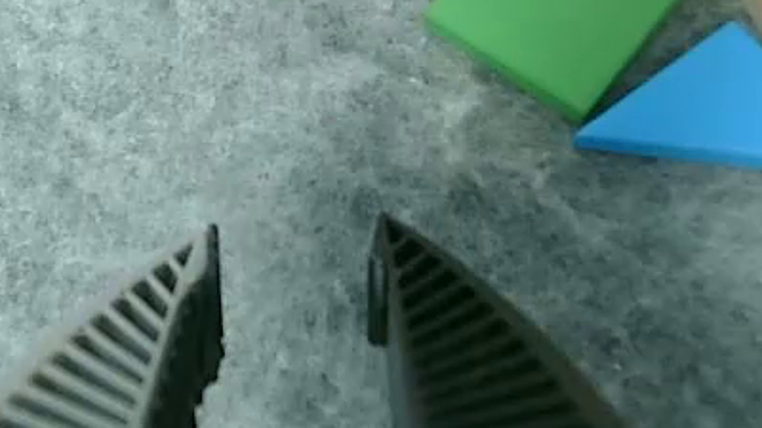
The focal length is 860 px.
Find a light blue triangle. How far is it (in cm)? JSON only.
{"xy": [722, 103], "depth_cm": 13.6}
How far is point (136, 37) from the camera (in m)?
0.17
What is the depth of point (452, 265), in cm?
11.4
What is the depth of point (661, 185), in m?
0.14
